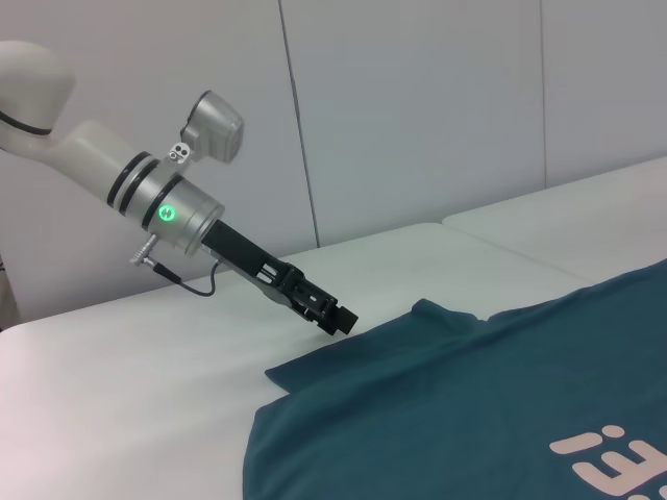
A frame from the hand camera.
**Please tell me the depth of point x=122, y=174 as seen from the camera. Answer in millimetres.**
The camera is separated from point x=122, y=174 by 510 millimetres.

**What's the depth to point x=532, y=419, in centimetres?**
Relative to the camera, point x=532, y=419 sits at a depth of 44.0 centimetres.

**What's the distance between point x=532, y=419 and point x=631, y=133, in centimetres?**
The segment joining point x=532, y=419 and point x=631, y=133 has a length of 76.3 centimetres.

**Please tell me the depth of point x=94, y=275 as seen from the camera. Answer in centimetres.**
The range from the camera to point x=94, y=275 is 83.7 centimetres.

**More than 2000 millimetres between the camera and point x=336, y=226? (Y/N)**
N

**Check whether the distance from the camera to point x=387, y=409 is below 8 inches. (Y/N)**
N

